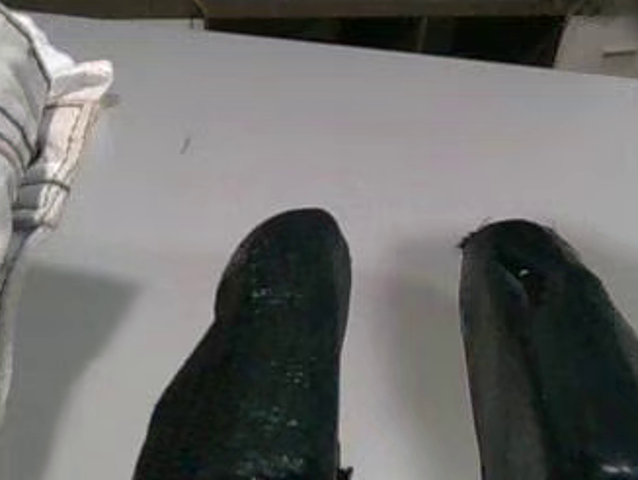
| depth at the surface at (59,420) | 226 mm |
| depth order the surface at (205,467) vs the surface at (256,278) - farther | The surface at (256,278) |
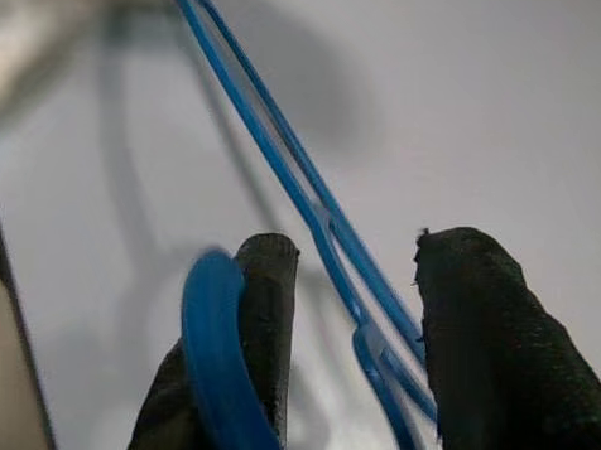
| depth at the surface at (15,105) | 171 mm |
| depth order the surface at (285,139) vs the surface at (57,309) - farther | The surface at (285,139) |
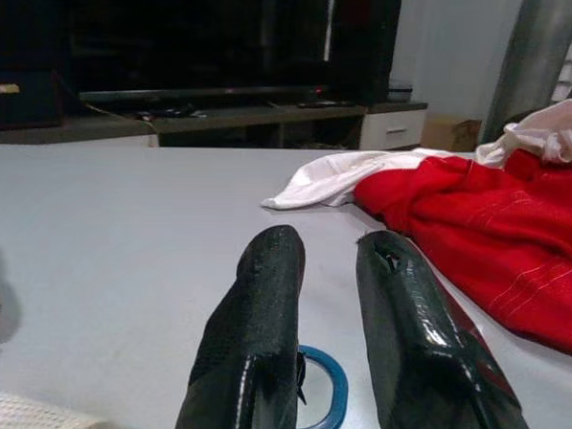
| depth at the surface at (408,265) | 75 mm |
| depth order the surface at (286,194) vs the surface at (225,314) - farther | The surface at (286,194) |
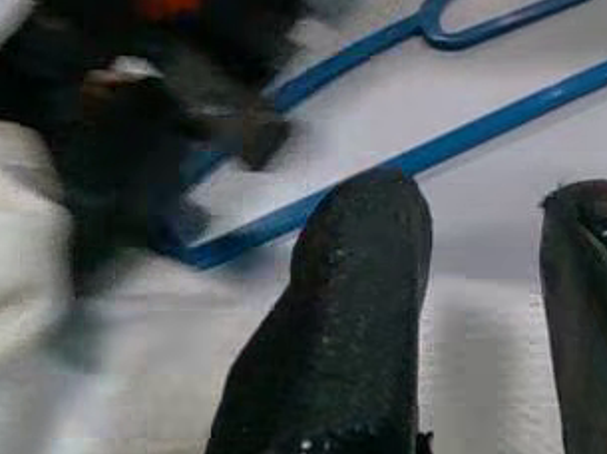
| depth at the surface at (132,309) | 197 mm |
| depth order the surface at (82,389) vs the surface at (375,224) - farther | The surface at (82,389) |
